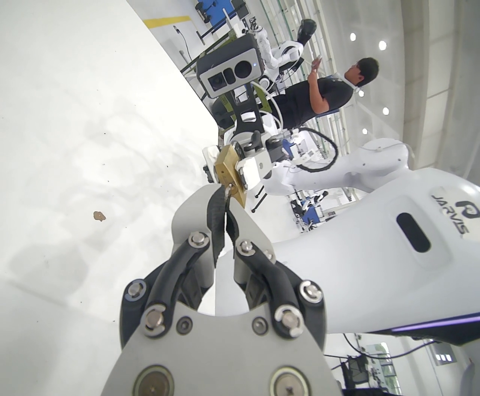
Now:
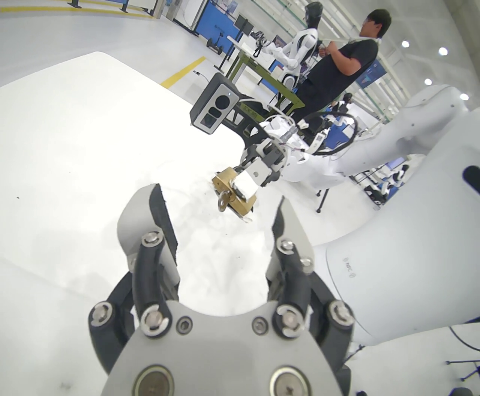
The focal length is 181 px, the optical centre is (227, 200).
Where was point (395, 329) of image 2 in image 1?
hidden
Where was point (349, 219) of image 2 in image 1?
[274, 224]
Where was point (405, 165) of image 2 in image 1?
[326, 191]
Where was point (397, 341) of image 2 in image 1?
hidden
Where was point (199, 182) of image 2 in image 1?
[164, 151]
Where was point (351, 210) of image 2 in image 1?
[277, 217]
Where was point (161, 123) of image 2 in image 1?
[133, 64]
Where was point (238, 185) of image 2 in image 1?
[244, 172]
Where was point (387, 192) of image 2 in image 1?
[307, 209]
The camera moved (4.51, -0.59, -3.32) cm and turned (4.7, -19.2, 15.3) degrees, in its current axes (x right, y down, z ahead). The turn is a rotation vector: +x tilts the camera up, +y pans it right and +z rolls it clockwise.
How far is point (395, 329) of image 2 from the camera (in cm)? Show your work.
Same point in image 1: hidden, so can't triangulate
Depth by eye: about 27.8 cm
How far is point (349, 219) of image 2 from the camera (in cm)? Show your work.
Same point in image 1: (274, 224)
Lens distortion: small
Without the rotation = (274, 224) rotated by (-4.7, 19.2, -15.3) degrees = (357, 220)
Shift in x = 357 - 349 = 8 px, too small to triangulate
Depth by eye: about 304.4 cm
